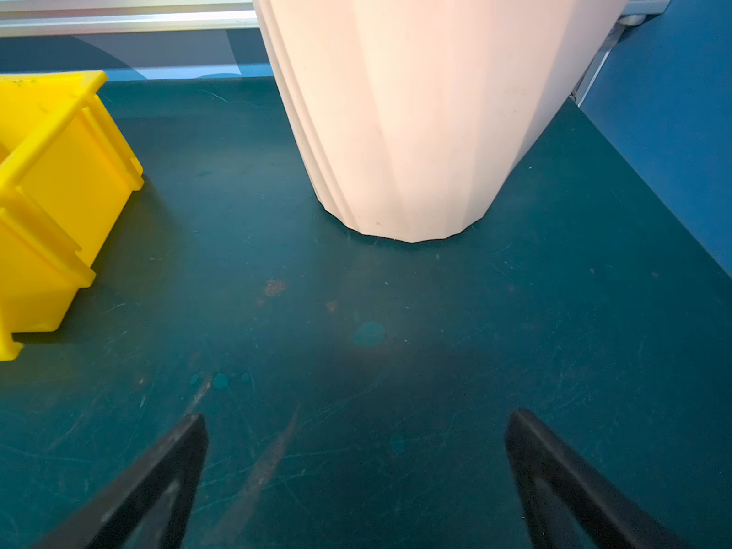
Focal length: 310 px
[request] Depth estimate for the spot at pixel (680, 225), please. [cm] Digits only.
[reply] 26.2
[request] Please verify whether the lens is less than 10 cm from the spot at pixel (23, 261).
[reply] Nope.
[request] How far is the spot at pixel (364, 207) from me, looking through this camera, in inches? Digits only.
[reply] 8.0
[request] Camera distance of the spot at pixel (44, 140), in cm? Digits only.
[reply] 16.1
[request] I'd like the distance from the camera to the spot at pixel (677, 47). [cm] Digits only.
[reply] 30.6
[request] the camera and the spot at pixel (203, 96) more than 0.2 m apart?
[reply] Yep.
